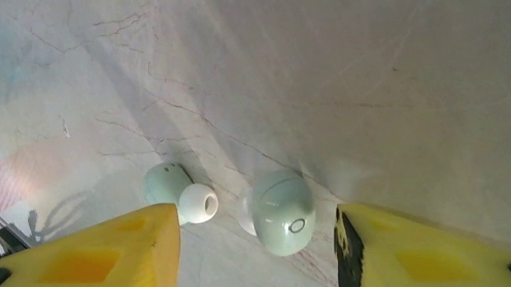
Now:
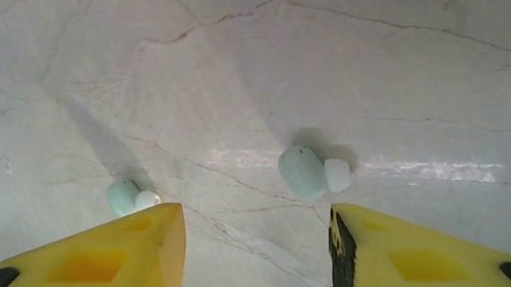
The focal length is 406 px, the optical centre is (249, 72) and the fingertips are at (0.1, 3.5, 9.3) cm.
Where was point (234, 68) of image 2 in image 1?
out of view
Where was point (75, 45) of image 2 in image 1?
out of view
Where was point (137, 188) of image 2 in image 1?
[189, 178]
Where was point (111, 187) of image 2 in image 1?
[151, 173]
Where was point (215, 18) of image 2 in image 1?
out of view
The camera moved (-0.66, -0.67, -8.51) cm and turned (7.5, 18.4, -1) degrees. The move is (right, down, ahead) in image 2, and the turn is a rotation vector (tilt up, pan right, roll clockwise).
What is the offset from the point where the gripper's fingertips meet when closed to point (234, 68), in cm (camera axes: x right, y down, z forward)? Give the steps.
Match in image 1: out of view, so can't triangulate
Depth by eye: about 16.5 cm
Right of the camera = (x - centre x) * depth / focal length = (234 - 249) * 16.5 / 406 = -0.6 cm
Down from the camera = (y - centre y) * depth / focal length = (68 - 72) * 16.5 / 406 = -0.2 cm
Offset = (right, down, depth) - fingertips = (-0.6, -0.2, 16.5) - (0.1, 3.5, 9.3) = (-0.7, -3.7, 7.2) cm
If I closed now, would that point be between the fingertips? no
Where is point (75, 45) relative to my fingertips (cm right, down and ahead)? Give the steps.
Match in image 1: out of view, so can't triangulate
Depth by eye: about 19.7 cm
Right of the camera = (x - centre x) * depth / focal length = (75 - 249) * 19.7 / 406 = -8.4 cm
Down from the camera = (y - centre y) * depth / focal length = (45 - 72) * 19.7 / 406 = -1.3 cm
Offset = (right, down, depth) - fingertips = (-8.4, -1.3, 19.7) - (0.1, 3.5, 9.3) = (-8.5, -4.8, 10.4) cm
If I closed now, would that point be between the fingertips? no
